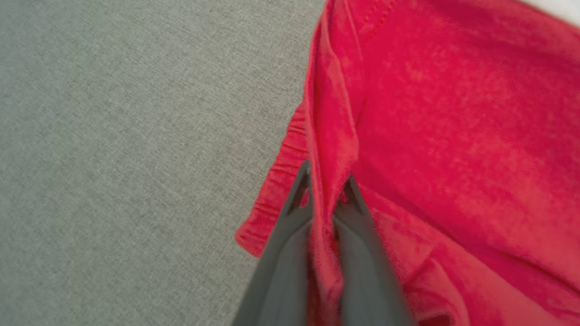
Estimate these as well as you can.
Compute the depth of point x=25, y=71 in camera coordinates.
21.6 centimetres
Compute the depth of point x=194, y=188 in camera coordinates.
16.5 centimetres
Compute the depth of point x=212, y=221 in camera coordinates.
15.9 centimetres
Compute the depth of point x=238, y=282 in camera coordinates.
14.9 centimetres
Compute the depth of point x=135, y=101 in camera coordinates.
18.8 centimetres
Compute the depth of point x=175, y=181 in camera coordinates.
16.9 centimetres
